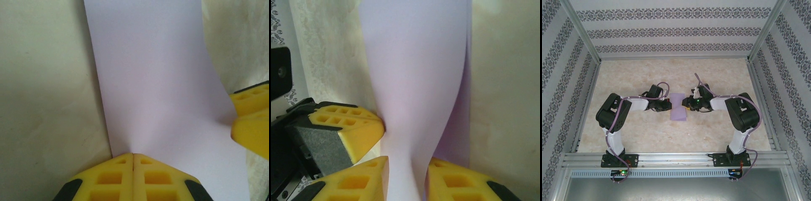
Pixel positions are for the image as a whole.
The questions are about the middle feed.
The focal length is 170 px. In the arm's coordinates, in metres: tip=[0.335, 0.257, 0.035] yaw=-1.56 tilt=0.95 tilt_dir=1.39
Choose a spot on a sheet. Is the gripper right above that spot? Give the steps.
Sheet: at (414, 83)
Spot straight below the gripper: (436, 150)
Error right in the image ≈ -0.023 m
Error up in the image ≈ 0.040 m
Image right, in the arm's axes = (cos(yaw), sin(yaw)) = (cos(-1.56), sin(-1.56)) = (0.011, -1.000)
Image up, in the arm's axes = (-sin(yaw), cos(yaw)) = (1.000, 0.011)
Move = error right * image right + error up * image up = -0.023 * (0.011, -1.000) + 0.040 * (1.000, 0.011) = (0.040, 0.023) m
Goal = tip + move = (0.335, 0.257) + (0.040, 0.023) = (0.375, 0.280) m
Distance to move = sqrt(0.040^2 + 0.023^2) = 0.046 m
Lined up (within 0.02 m)? 0.046 >= 0.02, so no
